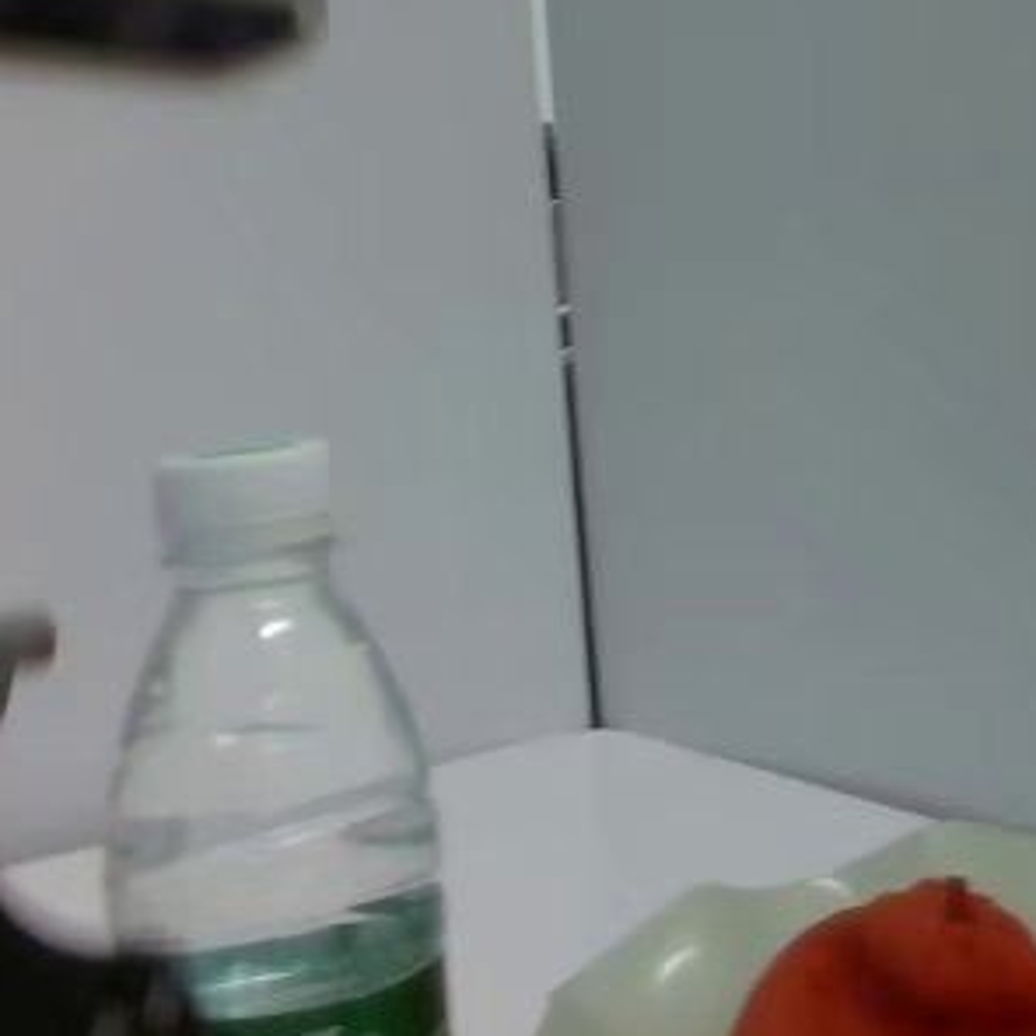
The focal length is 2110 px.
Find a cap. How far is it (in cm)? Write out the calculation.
Position in the image: (236, 502)
Endpoints: (159, 514), (326, 493)
Size in the image = sqrt((326 - 159)**2 + (514 - 493)**2) = 168 px
True size ~ 2.9 cm
Depth = focal length * true size / size in the image = 2110 * 2.9 / 168 = 36.4 cm
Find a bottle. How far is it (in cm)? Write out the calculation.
Position in the image: (274, 859)
Endpoints: (109, 818), (427, 796)
Size in the image = sqrt((427 - 109)**2 + (818 - 796)**2) = 319 px
True size ~ 5.6 cm
Depth = focal length * true size / size in the image = 2110 * 5.6 / 319 = 37.0 cm
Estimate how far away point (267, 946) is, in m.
0.373
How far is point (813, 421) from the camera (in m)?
0.773
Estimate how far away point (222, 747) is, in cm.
37.8
